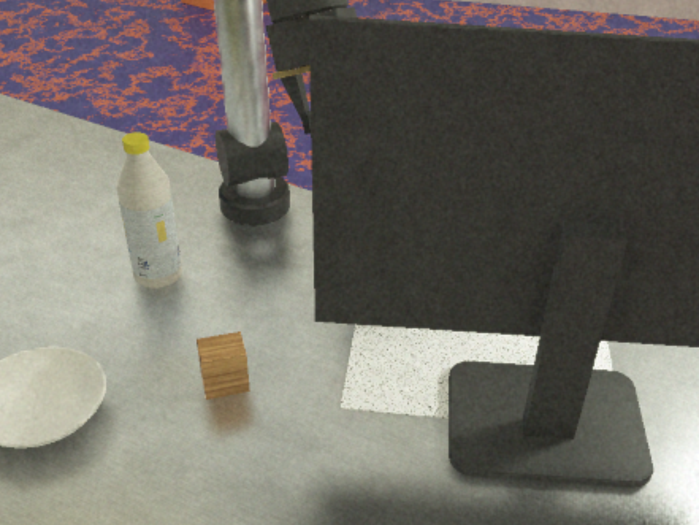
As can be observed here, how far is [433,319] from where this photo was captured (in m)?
0.868

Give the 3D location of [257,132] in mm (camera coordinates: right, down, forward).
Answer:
(-126, -178, 1189)

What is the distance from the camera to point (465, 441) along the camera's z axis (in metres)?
0.916

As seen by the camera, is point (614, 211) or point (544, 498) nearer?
point (614, 211)

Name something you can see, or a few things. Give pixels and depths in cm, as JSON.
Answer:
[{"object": "block", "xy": [224, 365], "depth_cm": 95.4}, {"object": "bowl", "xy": [34, 397], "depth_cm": 97.6}, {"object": "monitor", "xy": [590, 211], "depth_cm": 77.2}, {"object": "bottle", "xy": [148, 216], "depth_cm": 107.1}]

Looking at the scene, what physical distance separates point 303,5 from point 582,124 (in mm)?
264

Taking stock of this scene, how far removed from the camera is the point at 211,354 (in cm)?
95.1

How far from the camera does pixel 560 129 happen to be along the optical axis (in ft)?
2.379

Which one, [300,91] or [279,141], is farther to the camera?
[279,141]

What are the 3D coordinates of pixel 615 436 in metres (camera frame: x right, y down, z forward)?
(0.294, 0.193, 0.922)

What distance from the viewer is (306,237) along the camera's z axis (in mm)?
1233

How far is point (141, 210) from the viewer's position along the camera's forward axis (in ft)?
3.490

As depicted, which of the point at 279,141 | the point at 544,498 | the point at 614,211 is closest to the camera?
the point at 614,211

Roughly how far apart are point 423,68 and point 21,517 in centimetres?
58.3

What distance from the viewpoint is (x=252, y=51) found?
1128 millimetres

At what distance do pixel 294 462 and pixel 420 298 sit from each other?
0.227m

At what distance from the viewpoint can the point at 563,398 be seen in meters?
0.883

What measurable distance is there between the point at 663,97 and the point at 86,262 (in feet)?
2.604
